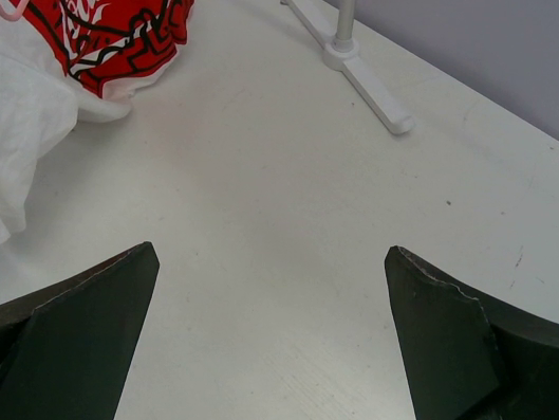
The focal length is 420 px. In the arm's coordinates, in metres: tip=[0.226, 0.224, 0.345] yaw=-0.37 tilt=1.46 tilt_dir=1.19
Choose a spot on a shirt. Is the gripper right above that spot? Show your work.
Shirt: pixel (7, 108)
Where the gripper would land: (265, 397)
Offset right in the image ≈ -0.225 m
Offset up in the image ≈ 0.192 m
Image right, in the arm's axes = (cos(yaw), sin(yaw)) = (cos(-0.37), sin(-0.37)) = (0.932, -0.362)
Image up, in the arm's axes = (-sin(yaw), cos(yaw)) = (0.362, 0.932)
Move = offset right × image right + offset up × image up = -0.225 × (0.932, -0.362) + 0.192 × (0.362, 0.932) = (-0.140, 0.260) m
Target = tip + move = (0.226, 0.224) + (-0.140, 0.260) = (0.086, 0.484) m
Length of the move = √((-0.140)² + 0.260²) = 0.295 m
Lined up (within 0.02 m)? 0.295 ≥ 0.02, so no
